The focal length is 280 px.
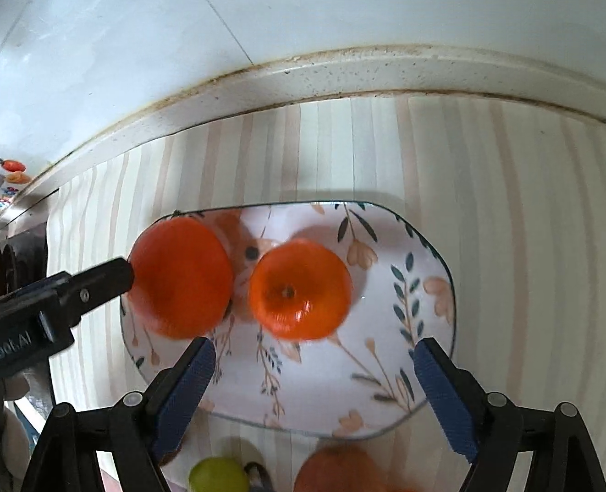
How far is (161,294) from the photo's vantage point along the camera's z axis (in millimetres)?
153

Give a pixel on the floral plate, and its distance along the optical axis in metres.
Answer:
(426, 268), 0.163 metres

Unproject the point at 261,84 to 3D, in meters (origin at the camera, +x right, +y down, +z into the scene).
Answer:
(-0.037, -0.139, 0.214)

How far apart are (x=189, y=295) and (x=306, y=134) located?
0.520ft

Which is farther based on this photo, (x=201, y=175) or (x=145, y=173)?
(x=145, y=173)

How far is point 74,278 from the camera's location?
3.88 inches

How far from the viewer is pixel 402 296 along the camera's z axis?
177 mm

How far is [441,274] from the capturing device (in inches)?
6.11

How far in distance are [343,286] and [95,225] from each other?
1.096 feet

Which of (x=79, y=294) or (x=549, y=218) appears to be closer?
(x=79, y=294)

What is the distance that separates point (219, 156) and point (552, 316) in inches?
12.52

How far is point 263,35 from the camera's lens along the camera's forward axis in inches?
6.65

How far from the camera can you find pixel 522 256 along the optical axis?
0.164m

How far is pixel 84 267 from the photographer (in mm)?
296

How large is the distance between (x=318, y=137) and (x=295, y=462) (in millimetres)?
274

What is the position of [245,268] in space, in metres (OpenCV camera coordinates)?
(-0.044, 0.017, 0.214)

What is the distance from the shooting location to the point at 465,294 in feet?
0.569

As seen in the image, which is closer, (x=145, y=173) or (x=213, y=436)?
(x=213, y=436)
